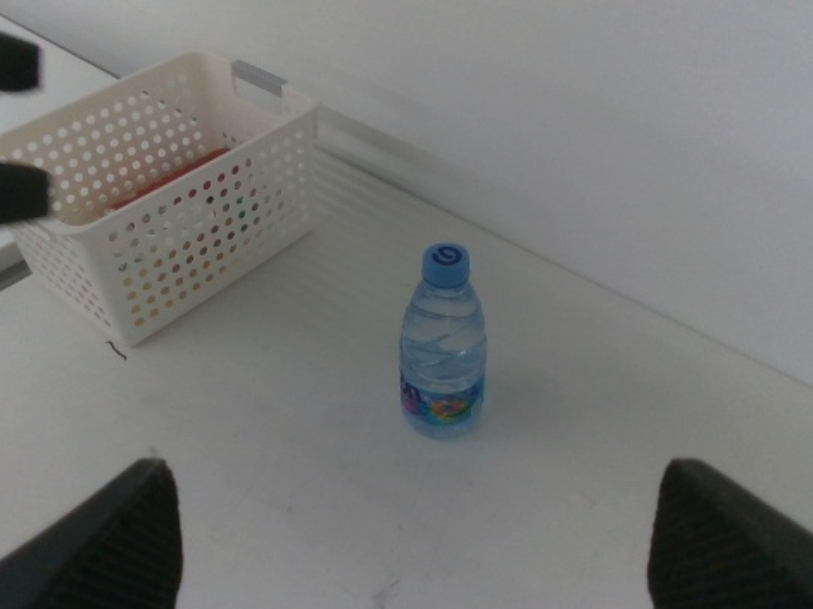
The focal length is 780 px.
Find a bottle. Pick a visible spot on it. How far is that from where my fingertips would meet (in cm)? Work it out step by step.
Where the fingertips would meet: pixel (417, 517), depth ≈ 11.9 cm
Bottle: pixel (441, 351), depth ≈ 52.9 cm
Forward = object depth - fingertip depth = 52.9 - 11.9 = 41.0 cm
Right of the fingertips ≈ 3.9 cm
Down from the fingertips ≈ -0.4 cm
Total distance = √(forward² + right² + down²) = √(41.0² + 3.9² + (-0.4)²) = 41.2 cm
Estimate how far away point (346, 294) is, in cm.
75.8
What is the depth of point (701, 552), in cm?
10.2
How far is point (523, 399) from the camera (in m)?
0.663
